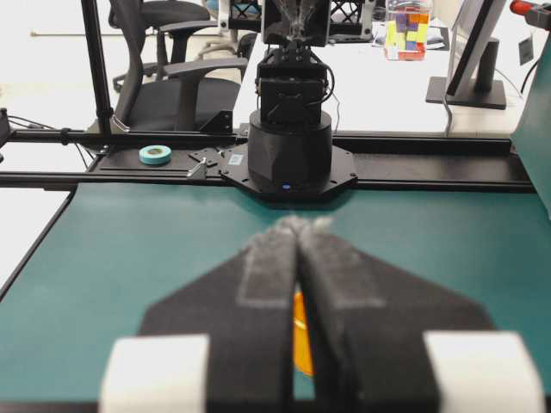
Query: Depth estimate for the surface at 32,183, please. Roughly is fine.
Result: Close to 0.80 m.
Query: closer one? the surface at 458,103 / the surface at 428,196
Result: The surface at 428,196 is in front.
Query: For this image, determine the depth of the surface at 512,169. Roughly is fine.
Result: Its depth is about 0.85 m.
